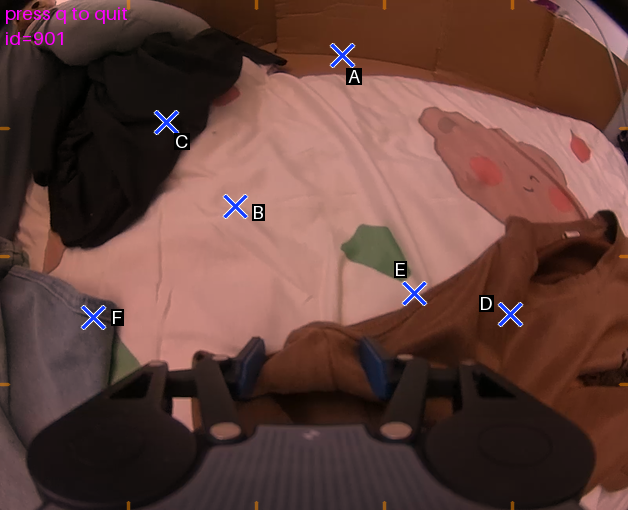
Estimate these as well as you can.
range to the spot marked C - 20.3 cm
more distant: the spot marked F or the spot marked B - the spot marked B
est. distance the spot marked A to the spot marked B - 40.7 cm
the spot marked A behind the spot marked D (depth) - 25.4 cm
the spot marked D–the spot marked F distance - 26.9 cm
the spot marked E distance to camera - 18.5 cm
